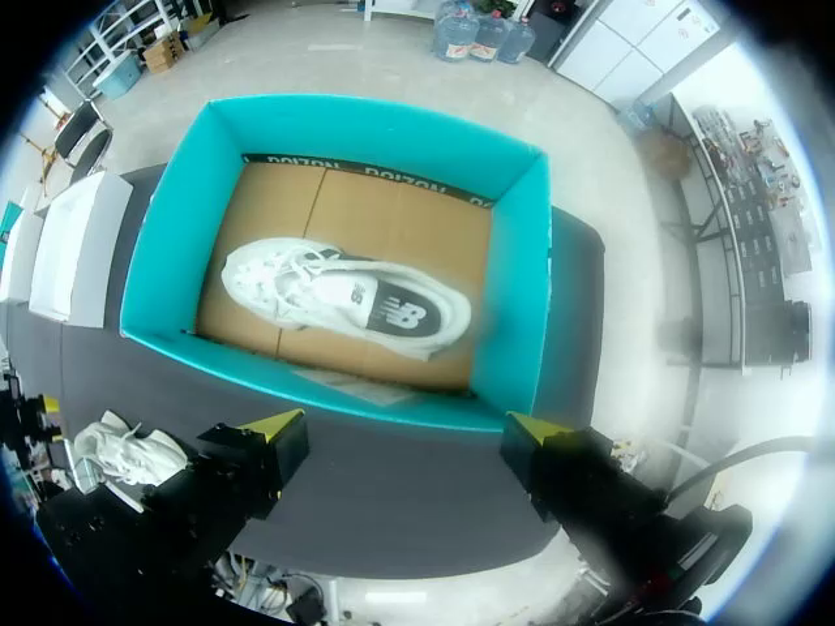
(1) Tracing a straight line with your finger from the white shoe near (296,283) toward the teal shoebox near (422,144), do you move right or left? Return JSON.
Solution: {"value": "right"}
(2) Numbering the items starting from the image's right edge, which gets number 1, the teal shoebox or the white shoe? Return JSON.
Solution: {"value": "the teal shoebox"}
